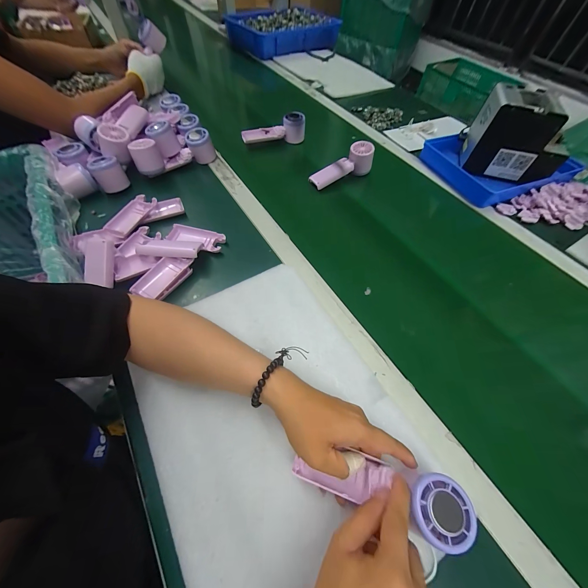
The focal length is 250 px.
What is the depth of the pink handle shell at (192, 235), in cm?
47.1
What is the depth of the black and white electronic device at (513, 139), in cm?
58.3
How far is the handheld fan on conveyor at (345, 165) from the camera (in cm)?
59.5
